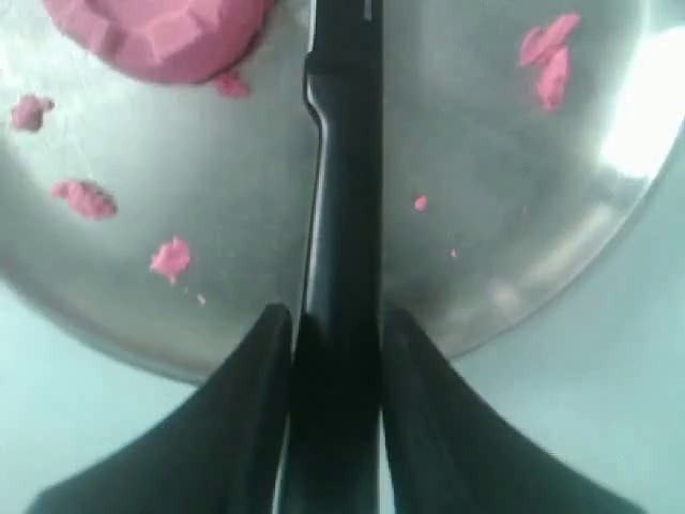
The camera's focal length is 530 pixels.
**Question:** What does the pink dough seen at (x=84, y=197) measure lengthwise? No need to be exact.
**Answer:** ~2 cm

**Question:** Along the viewing direction, how far away is the round metal plate? No need to be exact.
**Answer:** ~18 cm

**Question:** The pink dough seen at (x=84, y=197) width? No need to be exact.
**Answer:** ~1 cm

**Question:** Checking: how far is the pink dough seen at (x=84, y=197) from my camera right now? No need to be exact.
**Answer:** ~18 cm

**Question:** Length of the straight line joining the round metal plate seen at (x=529, y=187) and the pink dough seen at (x=84, y=197)? No need to be exact.
**Answer:** ~15 cm

